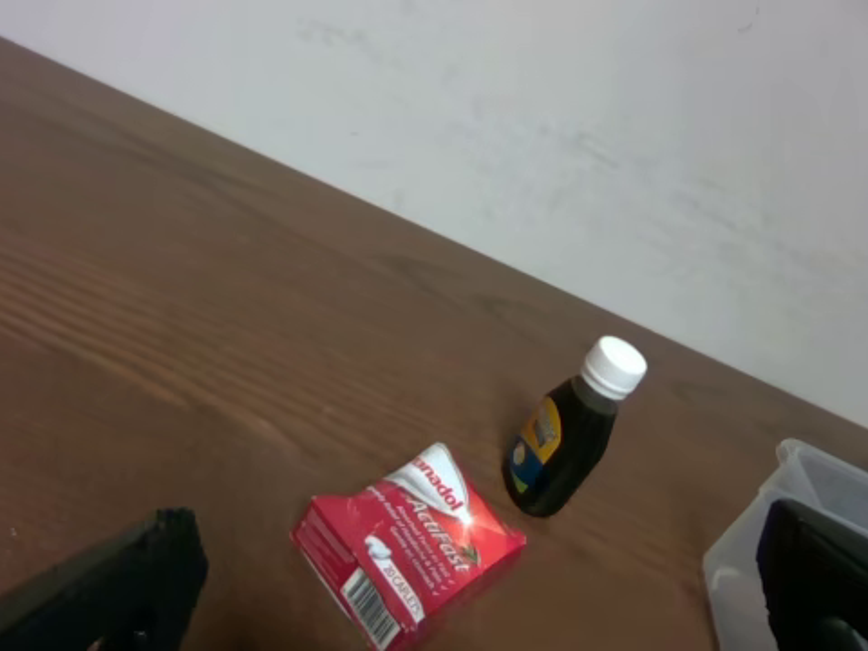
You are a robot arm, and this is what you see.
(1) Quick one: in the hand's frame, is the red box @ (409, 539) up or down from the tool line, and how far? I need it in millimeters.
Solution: 123 mm down
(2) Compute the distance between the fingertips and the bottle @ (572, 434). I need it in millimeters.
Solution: 233 mm
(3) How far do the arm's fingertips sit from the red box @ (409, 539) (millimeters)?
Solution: 171 mm
